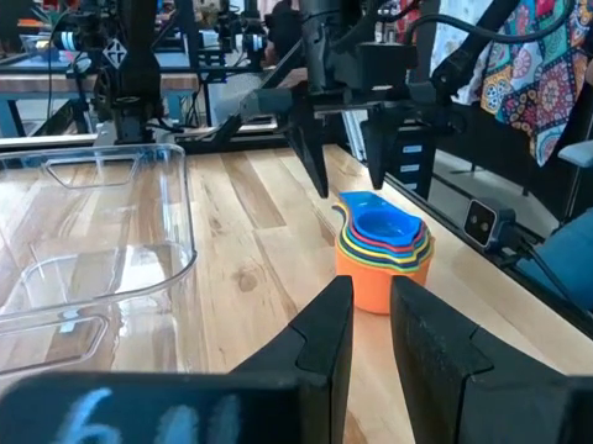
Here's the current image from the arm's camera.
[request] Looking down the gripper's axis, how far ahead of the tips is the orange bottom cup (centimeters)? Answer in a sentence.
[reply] Counting only the direction the gripper points, the orange bottom cup is ahead of the jaw tips by 19.1 cm.
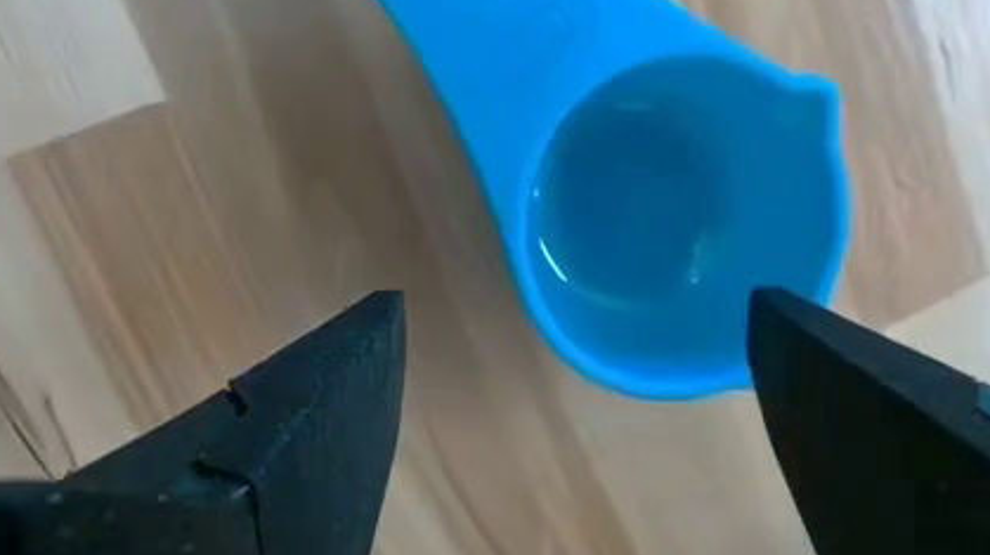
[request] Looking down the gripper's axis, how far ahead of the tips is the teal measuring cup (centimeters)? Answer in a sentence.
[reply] Counting only the direction the gripper points, the teal measuring cup is ahead of the jaw tips by 6.3 cm.
